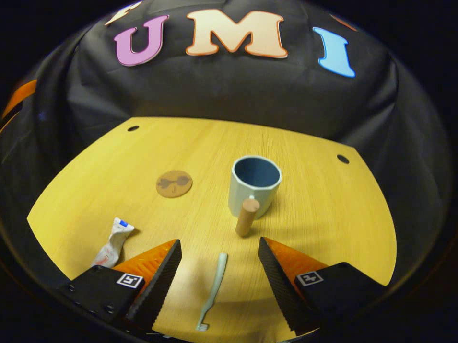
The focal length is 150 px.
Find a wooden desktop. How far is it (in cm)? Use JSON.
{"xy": [211, 143], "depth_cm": 49.8}
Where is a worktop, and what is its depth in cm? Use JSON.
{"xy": [321, 215], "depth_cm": 29.4}
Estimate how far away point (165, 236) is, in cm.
26.0
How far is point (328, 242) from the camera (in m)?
0.24
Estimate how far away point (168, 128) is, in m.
0.59
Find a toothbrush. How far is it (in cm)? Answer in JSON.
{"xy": [213, 292], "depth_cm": 17.8}
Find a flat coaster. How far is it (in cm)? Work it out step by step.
Pixel: (173, 183)
Edges: (156, 190), (191, 178)
Apparent span = sqrt((191 - 156)**2 + (190 - 178)**2) = 37 px
True span ~ 9.1 cm
Depth = focal length * true span / apparent span = 150 * 9.1 / 37 = 36.9 cm
